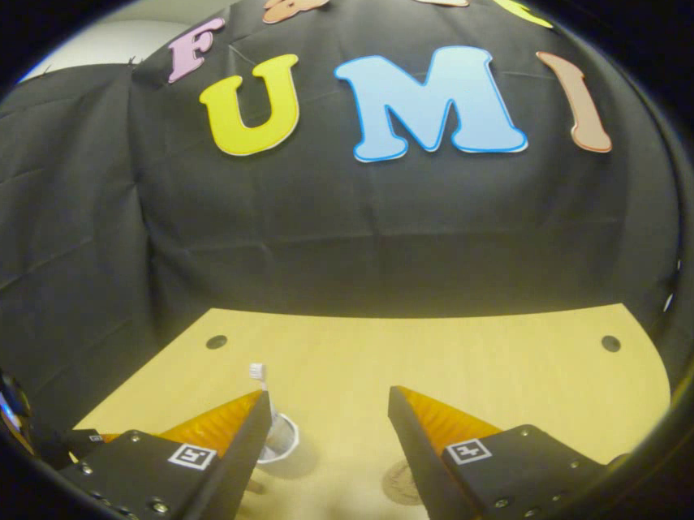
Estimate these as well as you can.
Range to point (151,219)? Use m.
0.74 metres
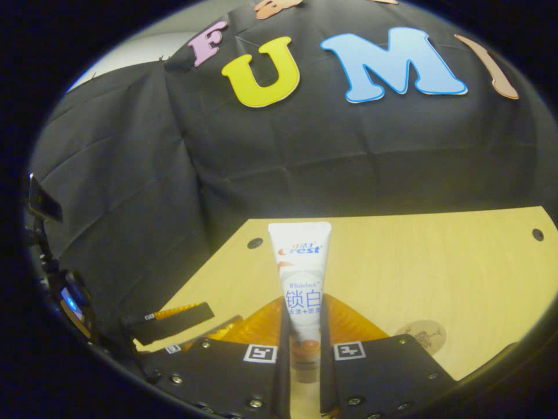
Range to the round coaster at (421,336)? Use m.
0.15 metres
